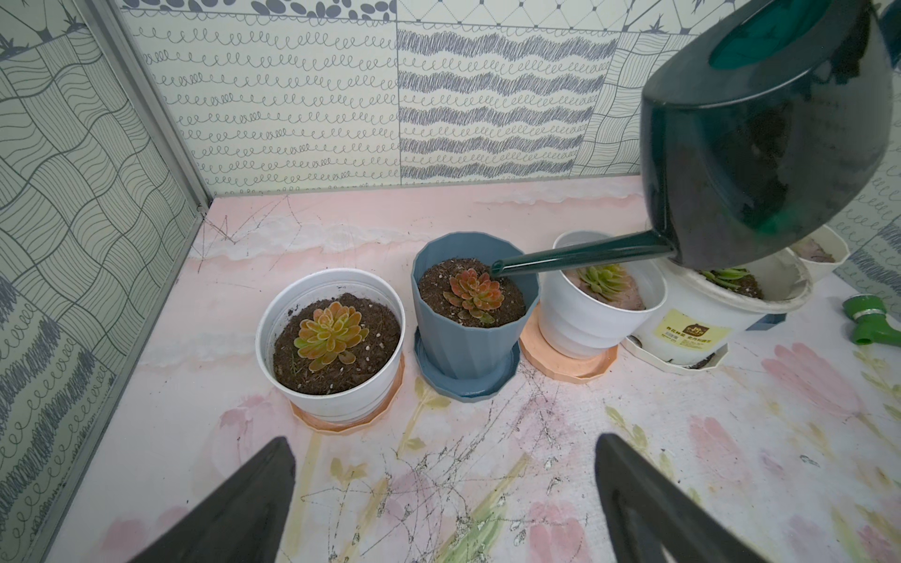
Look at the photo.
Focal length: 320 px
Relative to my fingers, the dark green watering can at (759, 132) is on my right.
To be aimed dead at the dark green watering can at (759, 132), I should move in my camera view up.
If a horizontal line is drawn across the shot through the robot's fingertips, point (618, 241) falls above it.
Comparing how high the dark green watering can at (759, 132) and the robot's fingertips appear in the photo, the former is higher.
